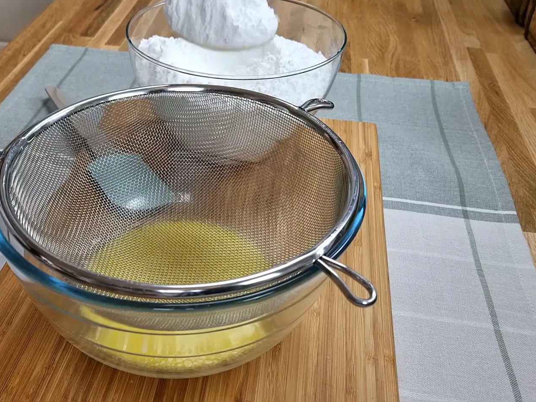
How far away from the viewer does the glass bowl of powdered sugar @ (243, 68) sit? Answer in a sentence.
The glass bowl of powdered sugar @ (243, 68) sits 62.7cm from the camera.
Work out how far the strainer metal rim is from the camera's viewpoint. Answer in a sentence.
The strainer metal rim lies at roughly 37.7cm from the camera.
Give the depth of the glass mixing bowl @ (162, 321) relative to the camera. Answer in a sentence.
The glass mixing bowl @ (162, 321) has a depth from the camera of 38.4cm.
Which of the two, the point at (422, 115) or the point at (5, 294), is further from the camera? Answer in a sentence.
When the point at (422, 115) and the point at (5, 294) are compared by camera distance, the farther is the point at (422, 115).
Pick the farther one: the point at (439, 25) or the point at (397, 177). Answer in a sentence.
Between the point at (439, 25) and the point at (397, 177), the more distant from the lens is the point at (439, 25).
